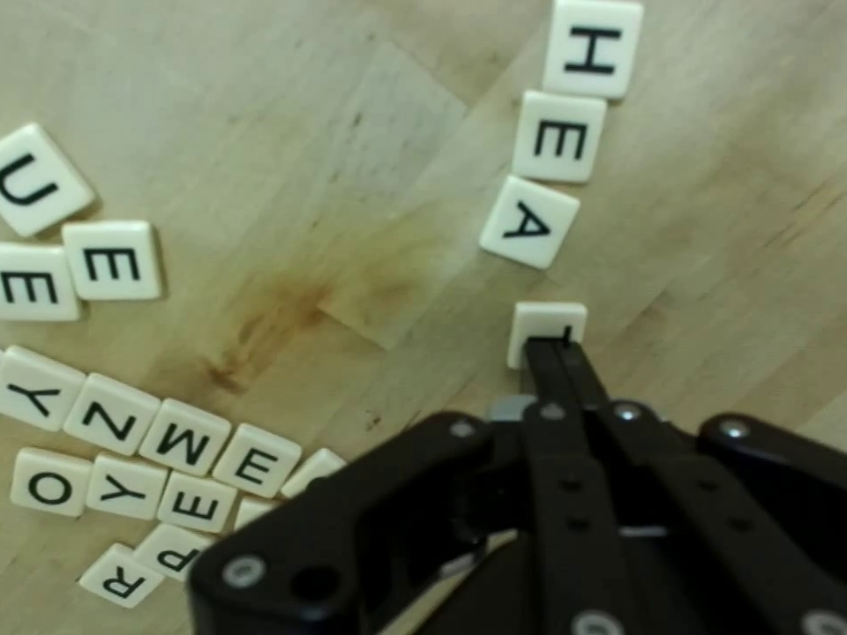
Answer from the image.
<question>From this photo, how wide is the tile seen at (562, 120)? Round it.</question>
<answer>roughly 2 centimetres</answer>
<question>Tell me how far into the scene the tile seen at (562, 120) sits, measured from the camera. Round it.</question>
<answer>About 14 centimetres.</answer>
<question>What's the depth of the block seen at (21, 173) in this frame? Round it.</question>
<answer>Looks like 14 centimetres.</answer>
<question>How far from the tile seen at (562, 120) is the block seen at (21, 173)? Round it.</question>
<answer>I'd say 12 centimetres.</answer>
